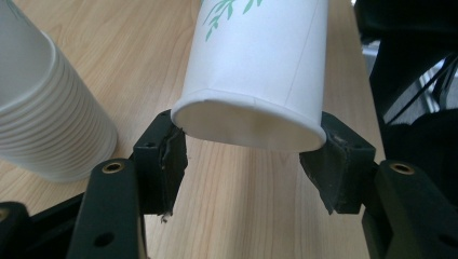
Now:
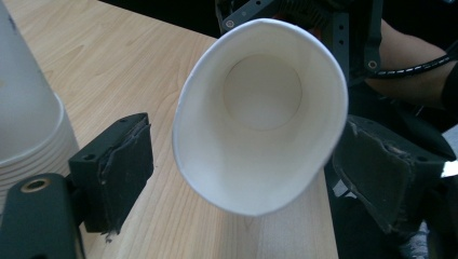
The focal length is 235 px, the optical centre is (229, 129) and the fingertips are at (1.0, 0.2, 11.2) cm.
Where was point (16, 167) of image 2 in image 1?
[18, 115]
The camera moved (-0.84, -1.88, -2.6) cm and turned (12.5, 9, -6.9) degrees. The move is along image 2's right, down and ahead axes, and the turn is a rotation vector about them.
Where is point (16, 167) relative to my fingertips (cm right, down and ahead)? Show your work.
Match in image 1: (18, 115)
Lens distortion: small
Corrected for the turn = (18, 115) rotated by (-12.5, -9, 6.9) degrees = (-59, 136)
Shift in x = -59 - 16 = -75 px
Pixels from centre = -59 - 229 = -288 px
Depth = (focal length * move right - pixels from centre * move ahead) / shift = (235 * (-0.84) - (-288) * (-2.6)) / (-75) = (-197.4 - 748.8) / (-75) = -946.2 / (-75) = 12.6 cm
Right of the camera = (x - centre x) * depth / focal length = (16 - 229) * 12.6 / 235 = -11.4 cm
Down from the camera = (y - centre y) * depth / focal length = (167 - 129) * 12.6 / 235 = 2.0 cm
Offset = (right, down, depth) - fingertips = (-11.4, 2.0, 12.6) - (1.0, 0.2, 11.2) = (-12.4, 1.8, 1.4) cm
If I closed now, would that point be between the fingertips? no
